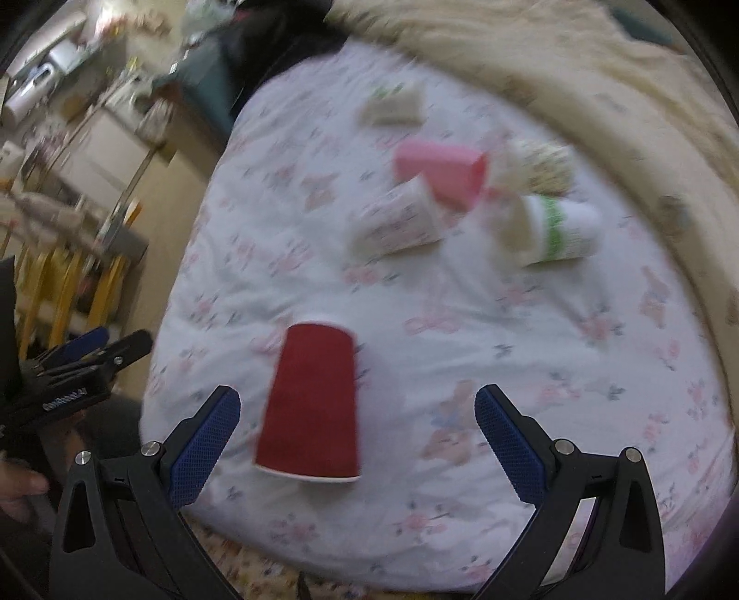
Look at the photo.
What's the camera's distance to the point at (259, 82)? Roughly 500 millimetres.
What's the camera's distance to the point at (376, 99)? Roughly 323 millimetres.
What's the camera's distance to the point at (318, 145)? Roughly 369 millimetres.
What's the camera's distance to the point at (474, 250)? Roughly 261 millimetres.
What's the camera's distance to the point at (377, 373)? Roughly 246 millimetres.
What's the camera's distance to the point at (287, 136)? Roughly 395 millimetres.
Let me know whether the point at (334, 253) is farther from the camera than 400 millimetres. No.
